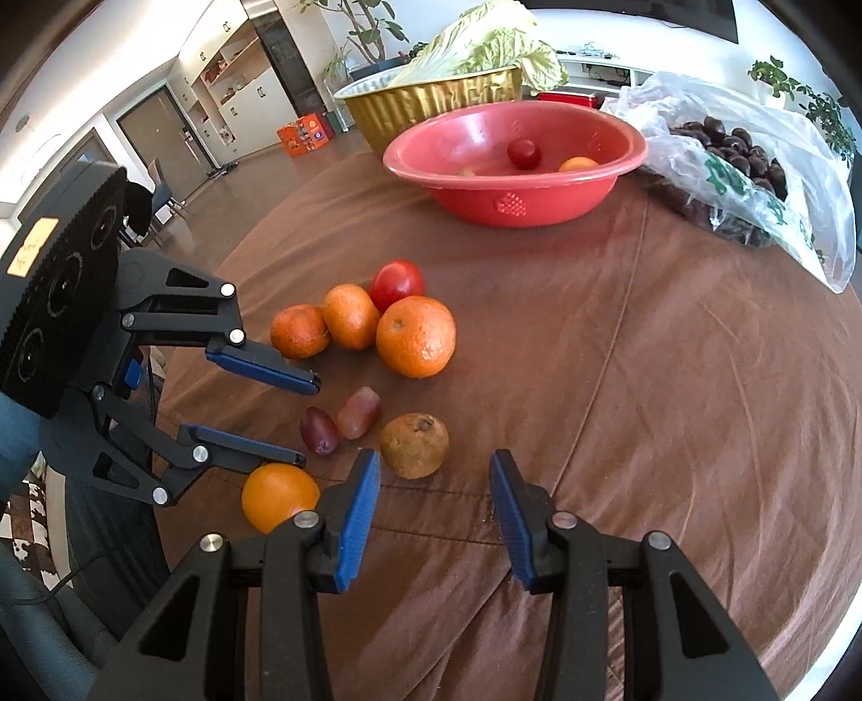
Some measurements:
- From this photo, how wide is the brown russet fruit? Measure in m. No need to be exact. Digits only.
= 0.03
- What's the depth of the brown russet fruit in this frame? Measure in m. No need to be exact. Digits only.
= 0.12
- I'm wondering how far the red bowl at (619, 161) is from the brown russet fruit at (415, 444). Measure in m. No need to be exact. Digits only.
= 0.19
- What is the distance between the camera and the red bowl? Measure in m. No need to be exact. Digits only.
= 0.14
